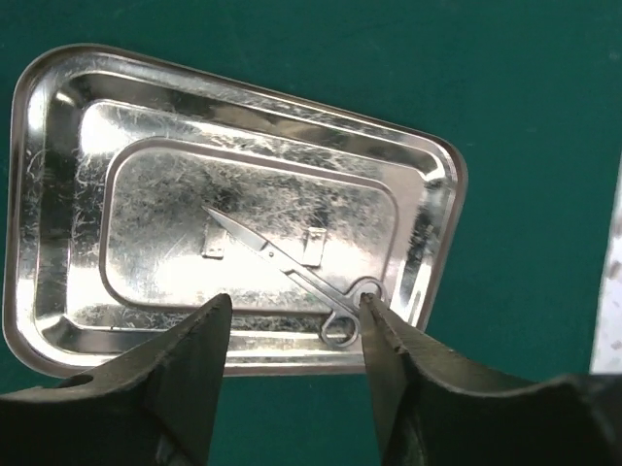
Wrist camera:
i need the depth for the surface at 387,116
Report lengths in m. Maybe 0.231 m.
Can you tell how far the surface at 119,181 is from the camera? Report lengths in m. Looks like 0.189 m.
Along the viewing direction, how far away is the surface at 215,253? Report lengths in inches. That's 8.5 in.
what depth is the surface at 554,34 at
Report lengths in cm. Looks like 25.8 cm.
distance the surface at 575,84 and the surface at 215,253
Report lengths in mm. approx 284 mm
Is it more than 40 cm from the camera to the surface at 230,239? No.
